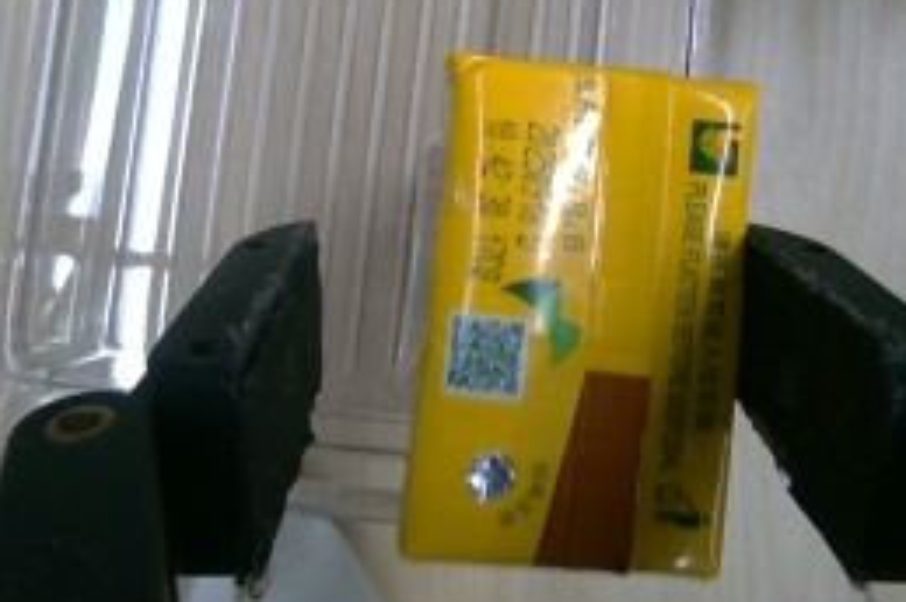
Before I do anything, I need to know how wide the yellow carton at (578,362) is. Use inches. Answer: 1.4
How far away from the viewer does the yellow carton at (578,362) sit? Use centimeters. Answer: 9.5
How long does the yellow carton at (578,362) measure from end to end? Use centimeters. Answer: 6.2
